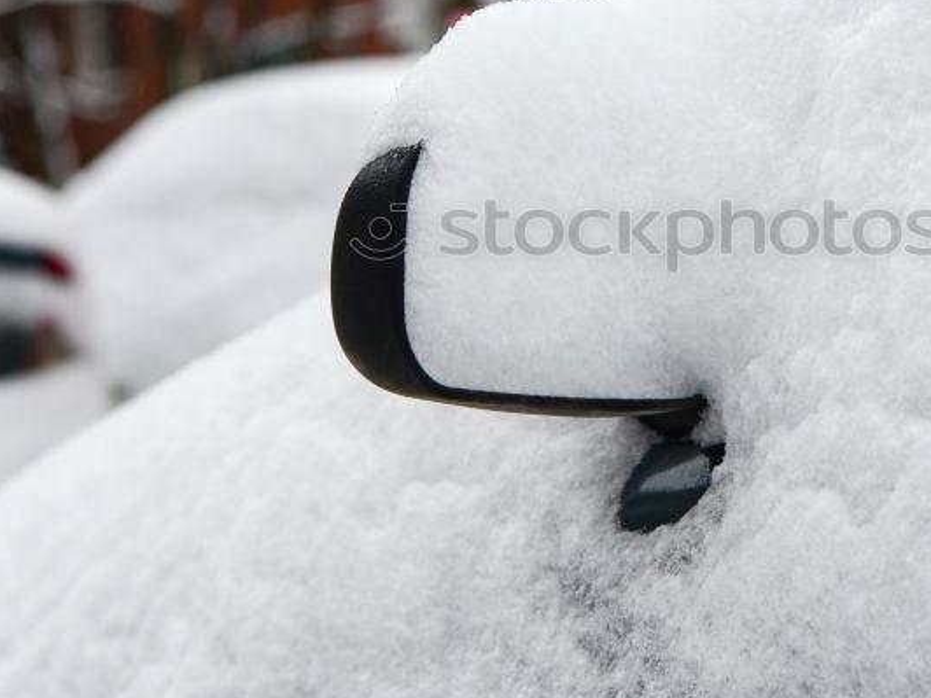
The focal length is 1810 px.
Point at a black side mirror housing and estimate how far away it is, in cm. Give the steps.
Pixel: (387, 322)
Opposite edges: (335, 238), (674, 434)
Apparent size = sqrt((674 - 335)**2 + (434 - 238)**2) = 392 px
Physical size ~ 19.0 cm
Distance = focal length * physical size / apparent size = 1810 * 19.0 / 392 = 87.7 cm
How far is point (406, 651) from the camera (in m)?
0.944
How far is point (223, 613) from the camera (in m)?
1.011
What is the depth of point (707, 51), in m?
0.955
